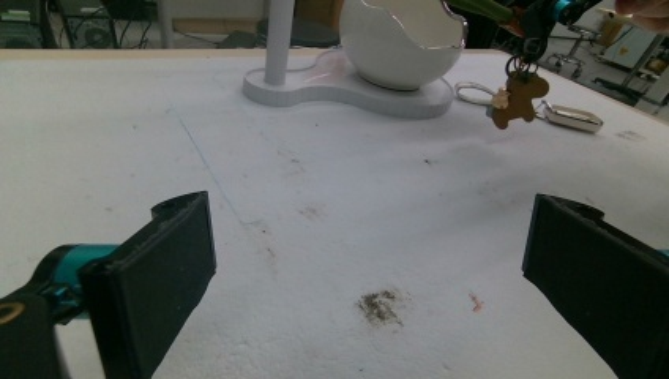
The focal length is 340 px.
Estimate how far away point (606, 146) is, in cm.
40.2
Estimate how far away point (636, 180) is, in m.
0.34
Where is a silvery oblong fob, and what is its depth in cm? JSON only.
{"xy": [570, 119], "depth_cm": 41.7}
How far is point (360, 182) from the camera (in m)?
0.25
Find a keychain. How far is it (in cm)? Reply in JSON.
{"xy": [523, 95], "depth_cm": 30.4}
